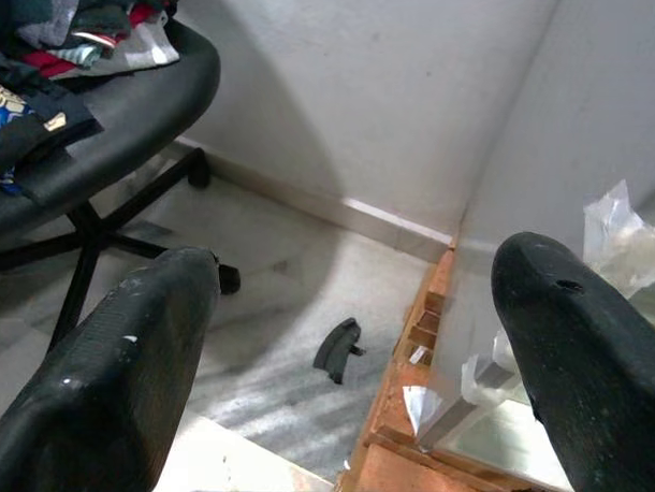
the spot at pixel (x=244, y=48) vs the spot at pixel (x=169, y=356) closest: The spot at pixel (x=169, y=356)
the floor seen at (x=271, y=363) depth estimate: 81 cm
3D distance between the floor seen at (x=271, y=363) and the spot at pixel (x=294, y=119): 46 cm
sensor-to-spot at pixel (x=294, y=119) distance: 81 cm
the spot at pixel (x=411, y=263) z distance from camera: 92 cm
